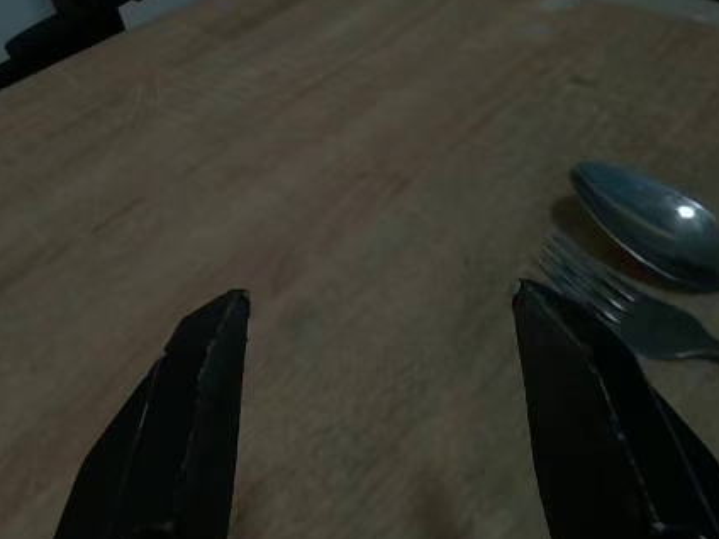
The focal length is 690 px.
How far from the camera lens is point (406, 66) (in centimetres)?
38.2

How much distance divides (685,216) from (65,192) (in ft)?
0.890

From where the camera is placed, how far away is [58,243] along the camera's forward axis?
0.989 feet

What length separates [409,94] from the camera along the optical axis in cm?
36.2

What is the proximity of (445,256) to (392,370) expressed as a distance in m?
0.057

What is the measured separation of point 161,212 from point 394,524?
0.177 meters

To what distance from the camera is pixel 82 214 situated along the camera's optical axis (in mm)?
314

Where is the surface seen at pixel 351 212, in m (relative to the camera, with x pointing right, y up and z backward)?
(-0.004, 0.025, -0.299)

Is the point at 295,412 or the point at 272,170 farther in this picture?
the point at 272,170

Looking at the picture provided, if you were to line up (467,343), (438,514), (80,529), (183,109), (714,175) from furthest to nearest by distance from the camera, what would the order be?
(183,109) > (714,175) > (467,343) > (438,514) > (80,529)

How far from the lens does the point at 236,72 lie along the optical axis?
15.53 inches

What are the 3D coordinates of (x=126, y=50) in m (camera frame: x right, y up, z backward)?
(-0.150, 0.141, -0.425)

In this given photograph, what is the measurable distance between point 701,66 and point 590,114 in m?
0.075

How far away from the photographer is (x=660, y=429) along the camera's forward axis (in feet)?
0.252

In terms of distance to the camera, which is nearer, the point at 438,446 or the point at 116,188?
the point at 438,446

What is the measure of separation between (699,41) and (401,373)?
271 millimetres

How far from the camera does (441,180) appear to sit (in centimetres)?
30.8

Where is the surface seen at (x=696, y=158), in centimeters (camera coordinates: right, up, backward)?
(14.7, 4.9, -30.6)

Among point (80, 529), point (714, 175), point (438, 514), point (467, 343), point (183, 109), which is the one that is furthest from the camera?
point (183, 109)

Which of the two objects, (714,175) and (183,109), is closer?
(714,175)

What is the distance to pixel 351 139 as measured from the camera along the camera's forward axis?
337 mm

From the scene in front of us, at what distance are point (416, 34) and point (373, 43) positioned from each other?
0.027m

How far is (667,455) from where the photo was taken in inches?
2.93
